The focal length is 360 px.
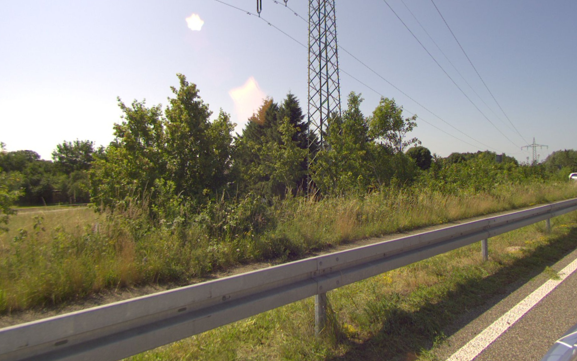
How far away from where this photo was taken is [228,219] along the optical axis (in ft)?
24.9

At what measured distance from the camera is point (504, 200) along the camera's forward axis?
16329 millimetres

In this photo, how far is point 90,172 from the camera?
8.92m

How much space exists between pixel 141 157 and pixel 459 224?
951 cm

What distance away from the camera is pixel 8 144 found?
34.7ft

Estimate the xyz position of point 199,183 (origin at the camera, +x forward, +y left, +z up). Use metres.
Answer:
(9.26, 2.33, -0.06)

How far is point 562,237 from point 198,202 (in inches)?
313

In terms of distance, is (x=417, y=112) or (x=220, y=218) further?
(x=417, y=112)

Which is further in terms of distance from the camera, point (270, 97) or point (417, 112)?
point (270, 97)

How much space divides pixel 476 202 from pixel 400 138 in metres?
9.39

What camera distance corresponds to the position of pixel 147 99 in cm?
967

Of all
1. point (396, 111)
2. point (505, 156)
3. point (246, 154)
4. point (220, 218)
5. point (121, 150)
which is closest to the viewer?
point (220, 218)

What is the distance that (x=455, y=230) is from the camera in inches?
405

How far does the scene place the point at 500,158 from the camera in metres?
47.7

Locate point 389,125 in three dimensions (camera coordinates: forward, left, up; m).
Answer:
(23.34, -6.52, 3.42)

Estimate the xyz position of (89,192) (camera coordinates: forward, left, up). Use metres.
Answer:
(9.09, 5.11, -0.29)

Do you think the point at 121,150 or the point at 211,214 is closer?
the point at 211,214

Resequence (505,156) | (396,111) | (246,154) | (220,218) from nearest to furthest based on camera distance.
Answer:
(220,218) → (246,154) → (396,111) → (505,156)

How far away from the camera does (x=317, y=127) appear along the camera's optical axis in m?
28.8

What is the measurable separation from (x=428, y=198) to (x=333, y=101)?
16.6 m

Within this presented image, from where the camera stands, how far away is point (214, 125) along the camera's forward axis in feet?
32.6

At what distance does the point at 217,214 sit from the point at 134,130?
140 inches

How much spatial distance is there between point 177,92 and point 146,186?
2.73 m
